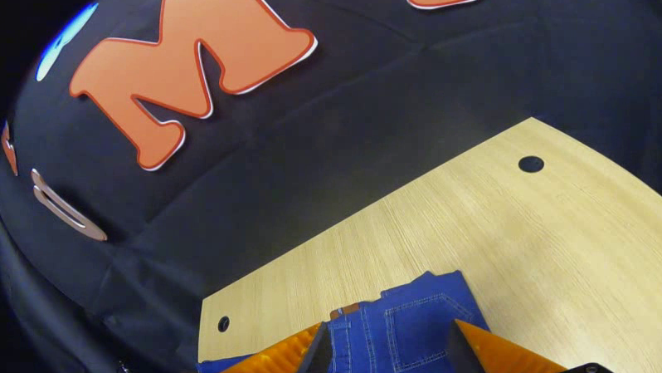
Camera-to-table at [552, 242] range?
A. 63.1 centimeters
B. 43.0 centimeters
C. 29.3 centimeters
C. 29.3 centimeters

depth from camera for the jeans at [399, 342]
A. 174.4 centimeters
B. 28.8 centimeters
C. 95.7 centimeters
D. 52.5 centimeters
B. 28.8 centimeters

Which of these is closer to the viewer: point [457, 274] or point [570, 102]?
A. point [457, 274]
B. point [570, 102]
A. point [457, 274]

